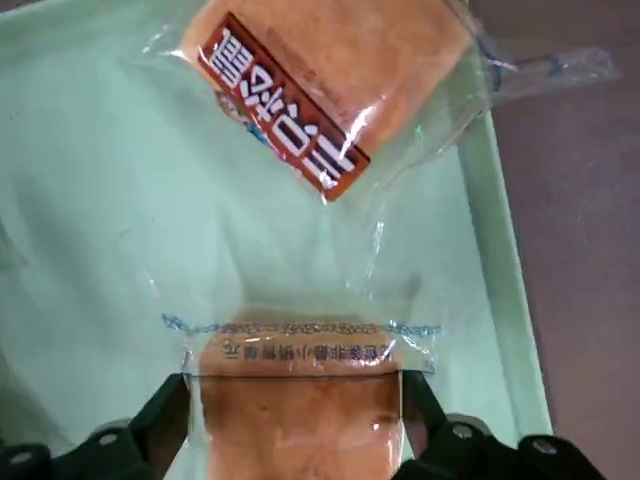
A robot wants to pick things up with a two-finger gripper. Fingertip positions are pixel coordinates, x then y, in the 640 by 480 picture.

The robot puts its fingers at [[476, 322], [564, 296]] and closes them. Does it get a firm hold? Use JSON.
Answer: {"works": true}

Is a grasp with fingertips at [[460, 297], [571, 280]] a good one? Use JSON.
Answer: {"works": true}

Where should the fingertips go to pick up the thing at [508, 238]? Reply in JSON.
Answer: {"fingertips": [[485, 283], [542, 270]]}

